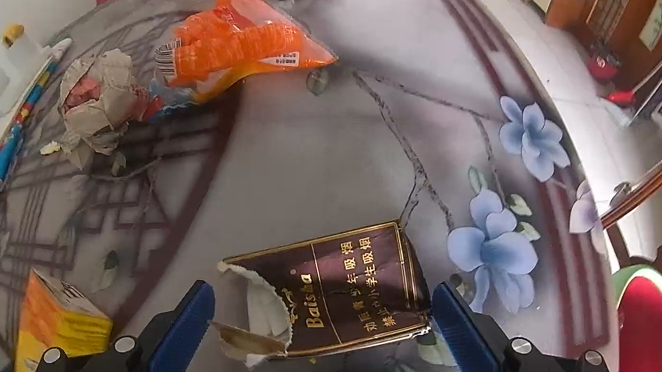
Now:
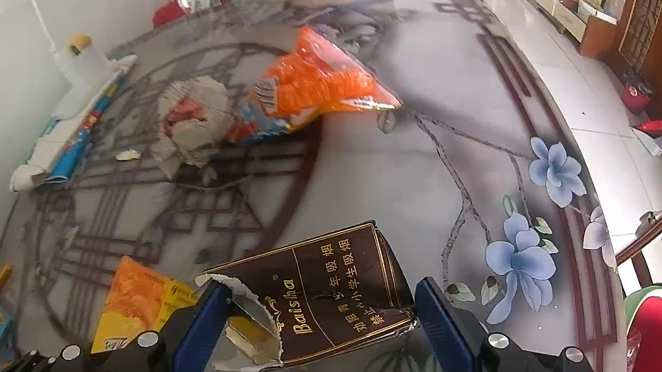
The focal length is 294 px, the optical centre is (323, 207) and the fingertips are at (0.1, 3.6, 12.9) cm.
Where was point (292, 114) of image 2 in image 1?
[196, 80]
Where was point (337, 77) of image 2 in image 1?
[254, 32]
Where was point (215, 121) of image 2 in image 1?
[110, 100]
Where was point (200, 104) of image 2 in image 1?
[100, 82]
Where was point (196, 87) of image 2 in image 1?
[100, 63]
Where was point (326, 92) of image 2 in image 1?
[239, 50]
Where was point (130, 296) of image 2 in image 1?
[34, 315]
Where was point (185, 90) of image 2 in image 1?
[85, 68]
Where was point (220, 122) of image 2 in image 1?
[115, 99]
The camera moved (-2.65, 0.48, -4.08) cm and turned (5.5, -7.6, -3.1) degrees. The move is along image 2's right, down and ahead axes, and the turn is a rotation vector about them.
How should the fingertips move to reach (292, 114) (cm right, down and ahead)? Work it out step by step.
Same point in image 1: (196, 80)
Lens distortion: too large to triangulate
Depth by eye ≈ 20.3 cm
Right of the camera ≈ -2.2 cm
Down from the camera ≈ -6.6 cm
Offset = (right, down, depth) − fingertips = (-2.2, -6.6, 20.3) − (0.1, 3.6, 12.9) = (-2.3, -10.2, 7.4) cm
Between the fingers? no
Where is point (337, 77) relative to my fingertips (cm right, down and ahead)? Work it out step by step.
Same point in image 1: (254, 32)
Lens distortion: too large to triangulate
Depth by eye ≈ 21.3 cm
Right of the camera ≈ 1.2 cm
Down from the camera ≈ -10.1 cm
Offset = (right, down, depth) − fingertips = (1.2, -10.1, 21.3) − (0.1, 3.6, 12.9) = (1.1, -13.7, 8.4) cm
Between the fingers? no
